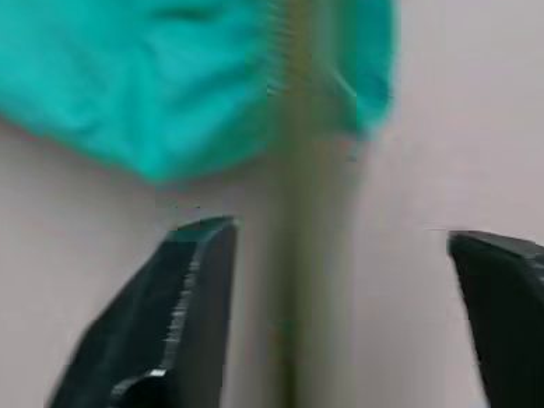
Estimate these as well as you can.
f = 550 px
Of the two, the spot at (113, 133) and the spot at (182, 289), the farther is the spot at (113, 133).
Of the two, the spot at (525, 306) and the spot at (158, 41), the farther is the spot at (158, 41).
The distance from the spot at (209, 260) to the spot at (119, 341) is 2.0 cm.
Looking through the camera, the spot at (119, 341) is about 6.4 cm away.
The depth of the spot at (151, 281) is 7.2 cm.
The spot at (209, 260) lies at roughly 8.1 cm from the camera.
